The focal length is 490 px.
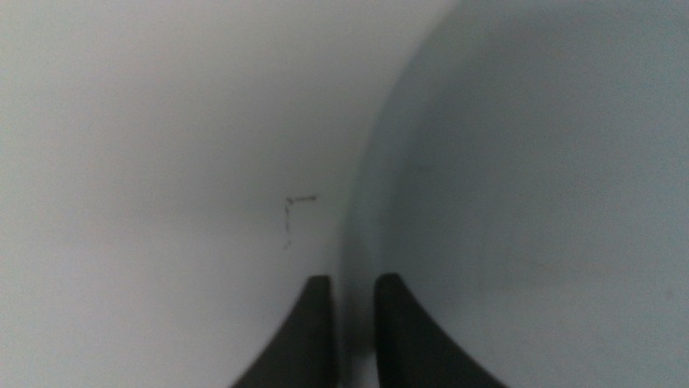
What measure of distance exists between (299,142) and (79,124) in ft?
0.196

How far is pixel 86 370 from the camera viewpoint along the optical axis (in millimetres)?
128

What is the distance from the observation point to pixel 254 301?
135mm

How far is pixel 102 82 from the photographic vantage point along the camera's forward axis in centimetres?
13.6

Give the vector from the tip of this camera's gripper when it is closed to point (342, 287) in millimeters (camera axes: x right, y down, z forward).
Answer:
(-4, -6, 11)

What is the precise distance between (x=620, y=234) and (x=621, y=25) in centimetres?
6.0

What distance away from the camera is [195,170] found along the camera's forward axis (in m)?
0.137

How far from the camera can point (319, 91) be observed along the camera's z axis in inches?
5.65

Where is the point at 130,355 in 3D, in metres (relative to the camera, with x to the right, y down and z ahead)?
(-0.057, 0.043, 0.130)

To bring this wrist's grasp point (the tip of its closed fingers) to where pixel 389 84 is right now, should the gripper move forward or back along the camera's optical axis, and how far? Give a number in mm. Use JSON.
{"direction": "forward", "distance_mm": 26}

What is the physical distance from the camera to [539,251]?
13.5cm

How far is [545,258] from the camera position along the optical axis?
13.6cm

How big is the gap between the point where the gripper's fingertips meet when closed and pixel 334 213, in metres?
0.033

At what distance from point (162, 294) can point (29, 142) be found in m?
0.054

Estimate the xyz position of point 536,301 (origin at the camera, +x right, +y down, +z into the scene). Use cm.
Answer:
(5.3, 3.0, 13.6)

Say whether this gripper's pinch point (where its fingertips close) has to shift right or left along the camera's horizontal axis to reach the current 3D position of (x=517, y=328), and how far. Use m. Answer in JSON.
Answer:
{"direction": "right", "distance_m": 0.044}

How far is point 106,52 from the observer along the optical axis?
137 millimetres

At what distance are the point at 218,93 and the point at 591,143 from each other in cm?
10.7

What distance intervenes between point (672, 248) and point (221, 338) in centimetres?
12.8

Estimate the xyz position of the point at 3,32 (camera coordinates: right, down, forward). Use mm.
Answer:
(-93, -44, 132)

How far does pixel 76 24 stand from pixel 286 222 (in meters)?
0.080

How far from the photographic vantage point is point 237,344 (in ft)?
0.437
